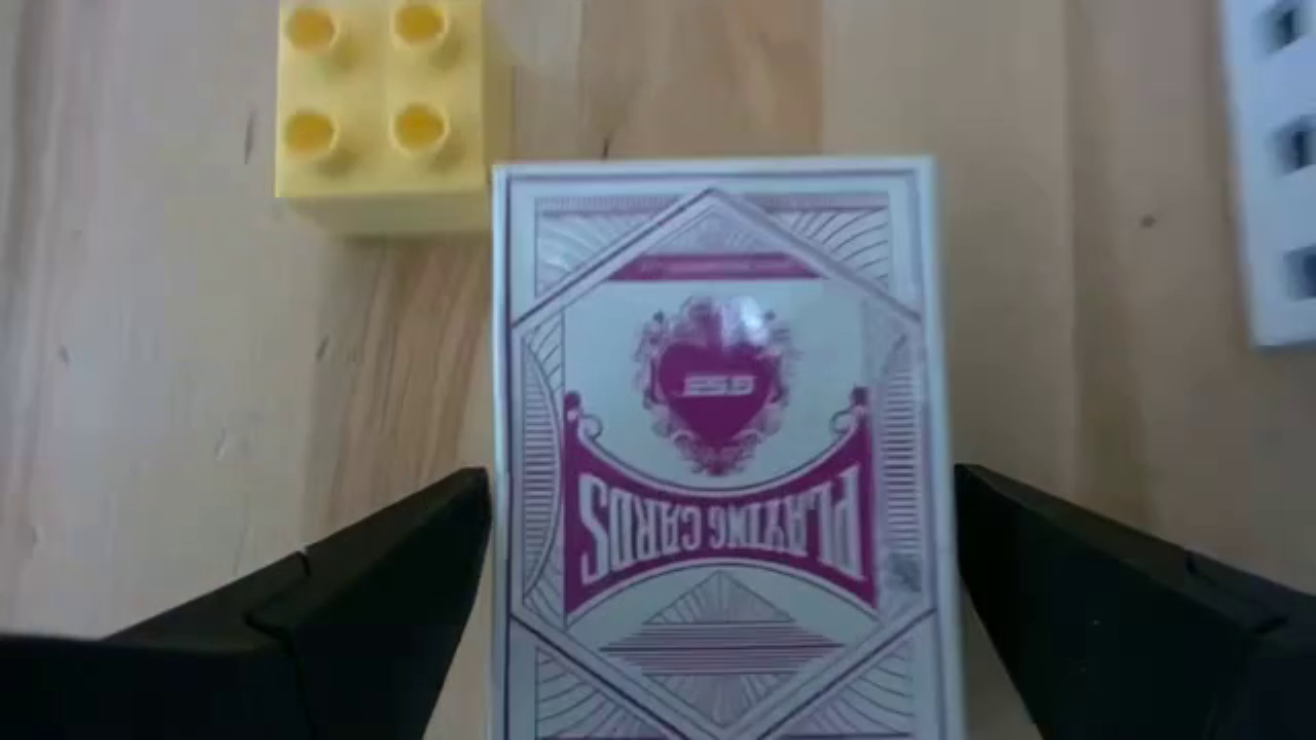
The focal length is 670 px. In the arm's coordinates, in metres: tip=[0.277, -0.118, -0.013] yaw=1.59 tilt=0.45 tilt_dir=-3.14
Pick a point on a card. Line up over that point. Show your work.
Card: pixel (728, 588)
Spot straight below the gripper: (725, 492)
Gap right in the picture ~ -0.001 m
Gap up in the picture ~ -0.011 m
Picture right, in the arm's axes = (cos(yaw), sin(yaw)) = (cos(1.59), sin(1.59)) = (-0.019, 1.000)
Picture up, in the arm's axes = (-sin(yaw), cos(yaw)) = (-1.000, -0.019)
Move = gap right * picture right + gap up * picture up = -0.001 * (-0.019, 1.000) + (-0.011) * (-1.000, -0.019) = (0.011, -0.001) m
New position = tip + move = (0.277, -0.118) + (0.011, -0.001) = (0.288, -0.119) m
Length of the move = sqrt(0.011**2 + (-0.001)**2) = 0.011 m
Lined up to begin with (within 0.02 m)? 0.011 < 0.02, so yes
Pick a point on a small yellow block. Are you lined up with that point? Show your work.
Small yellow block: pixel (395, 70)
Spot straight below the gripper: (725, 492)
Gap right in the picture ~ -0.049 m
Gap up in the picture ~ 0.063 m
Picture right, in the arm's axes = (cos(yaw), sin(yaw)) = (cos(1.59), sin(1.59)) = (-0.019, 1.000)
Picture up, in the arm's axes = (-sin(yaw), cos(yaw)) = (-1.000, -0.019)
Move = gap right * picture right + gap up * picture up = -0.049 * (-0.019, 1.000) + 0.063 * (-1.000, -0.019) = (-0.062, -0.050) m
New position = tip + move = (0.277, -0.118) + (-0.062, -0.050) = (0.215, -0.168) m
Length of the move = sqrt((-0.062)**2 + (-0.050)**2) = 0.080 m
Lined up (within 0.02 m)? 0.080 >= 0.02, so no
